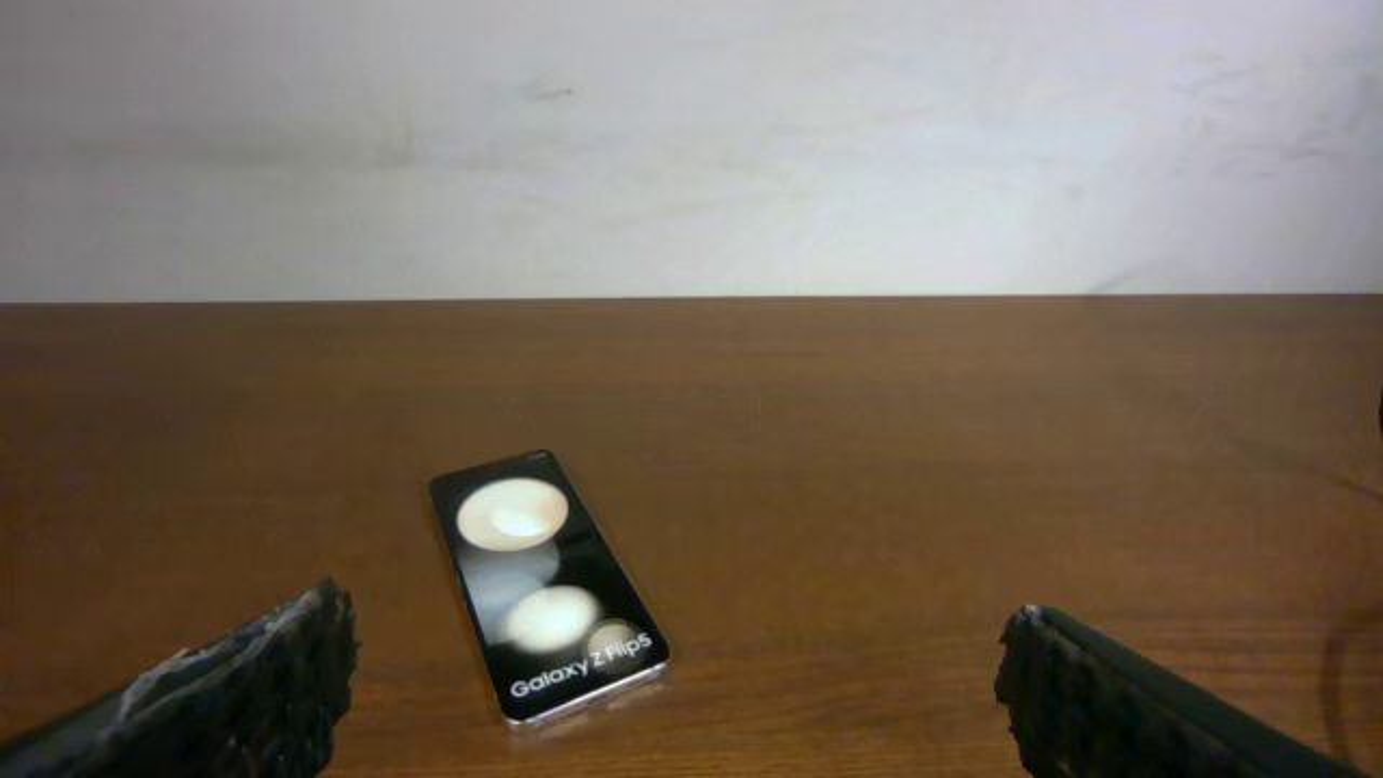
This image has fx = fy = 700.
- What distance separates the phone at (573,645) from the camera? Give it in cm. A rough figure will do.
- From where the picture was taken, the phone at (573,645) is about 29 cm away.
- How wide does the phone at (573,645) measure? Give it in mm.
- A grasp on the phone at (573,645) requires a jaw opening of about 69 mm.
